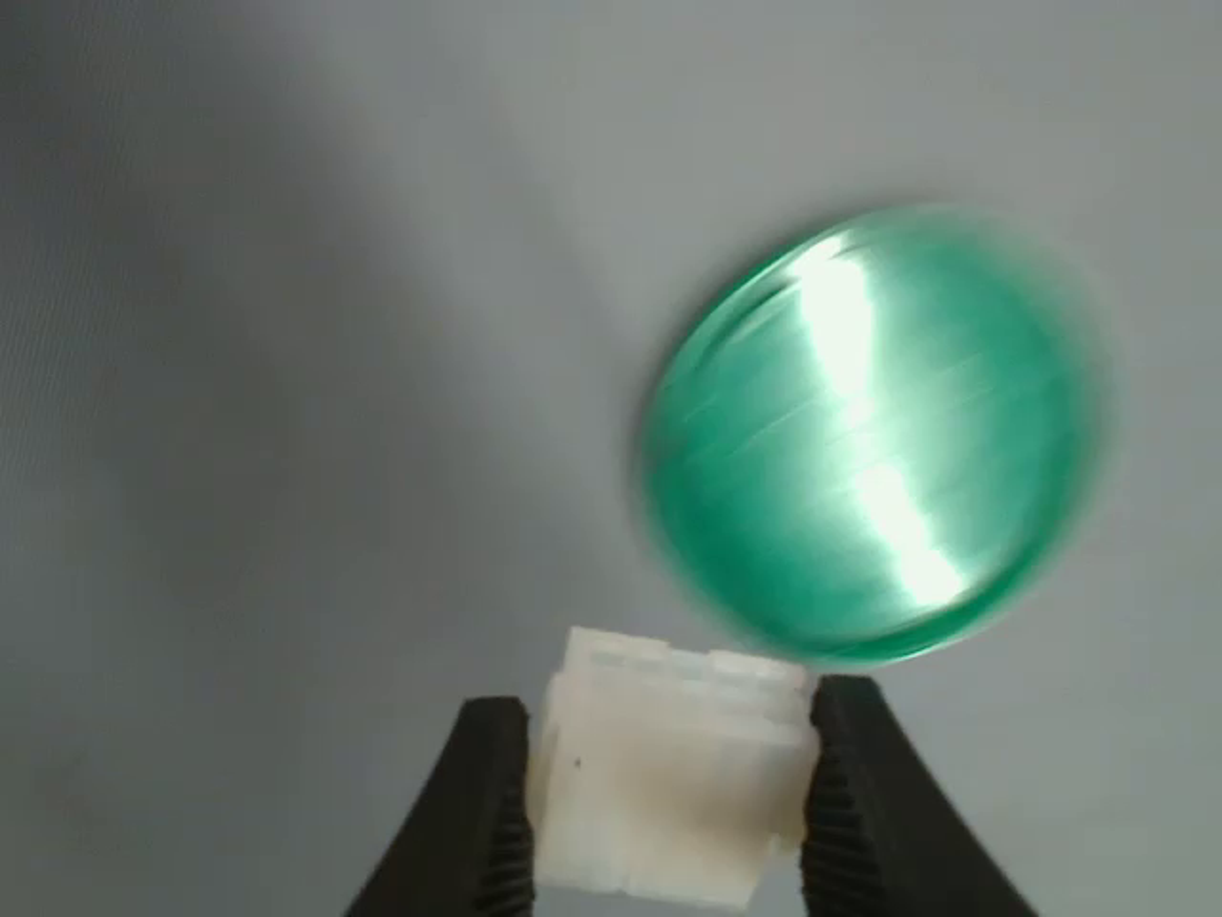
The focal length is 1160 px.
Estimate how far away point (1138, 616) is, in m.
0.258
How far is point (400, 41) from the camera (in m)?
0.201
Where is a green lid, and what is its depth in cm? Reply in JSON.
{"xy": [871, 425], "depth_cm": 23.5}
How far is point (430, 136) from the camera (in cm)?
20.7
